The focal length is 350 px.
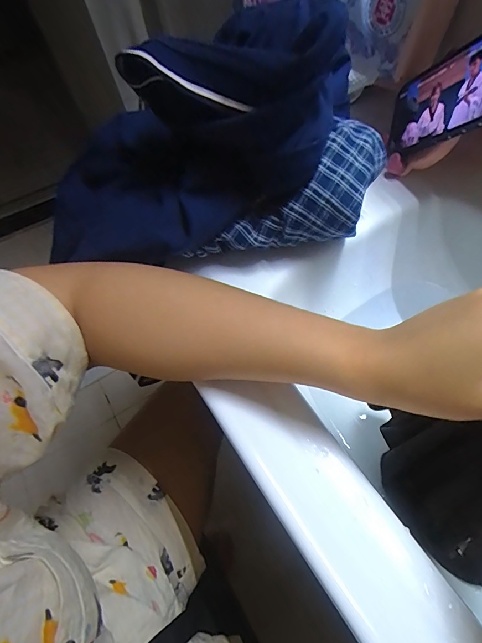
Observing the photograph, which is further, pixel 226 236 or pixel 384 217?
pixel 384 217

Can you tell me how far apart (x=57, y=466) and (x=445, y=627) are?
120.7cm

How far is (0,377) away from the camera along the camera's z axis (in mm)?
220

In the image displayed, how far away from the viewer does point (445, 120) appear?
33.1 cm

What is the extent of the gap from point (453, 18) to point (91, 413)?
4.116 feet

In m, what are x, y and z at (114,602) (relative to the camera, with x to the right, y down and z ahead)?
(-0.128, 0.292, 0.358)

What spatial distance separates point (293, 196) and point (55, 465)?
3.846ft

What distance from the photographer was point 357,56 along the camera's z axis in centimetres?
40.0

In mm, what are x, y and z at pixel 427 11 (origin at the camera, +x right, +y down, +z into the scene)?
(178, -288, 340)

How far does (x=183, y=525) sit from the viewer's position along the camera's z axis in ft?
1.653

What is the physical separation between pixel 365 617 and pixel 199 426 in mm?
552

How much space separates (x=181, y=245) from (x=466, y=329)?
22.1 cm

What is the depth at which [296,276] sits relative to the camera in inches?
14.33

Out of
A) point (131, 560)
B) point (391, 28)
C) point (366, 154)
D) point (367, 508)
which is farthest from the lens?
point (131, 560)

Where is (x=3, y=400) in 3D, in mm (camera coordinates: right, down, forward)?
(-139, 49, 225)

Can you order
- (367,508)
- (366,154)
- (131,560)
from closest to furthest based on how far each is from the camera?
1. (367,508)
2. (366,154)
3. (131,560)

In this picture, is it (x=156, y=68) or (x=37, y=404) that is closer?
(x=37, y=404)

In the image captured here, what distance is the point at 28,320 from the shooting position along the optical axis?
0.781 feet

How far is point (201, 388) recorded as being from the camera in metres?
0.262

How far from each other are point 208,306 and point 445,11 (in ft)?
1.319

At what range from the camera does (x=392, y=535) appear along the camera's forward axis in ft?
0.689

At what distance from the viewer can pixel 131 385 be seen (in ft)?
4.087

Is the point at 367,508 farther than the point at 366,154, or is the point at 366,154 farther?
the point at 366,154
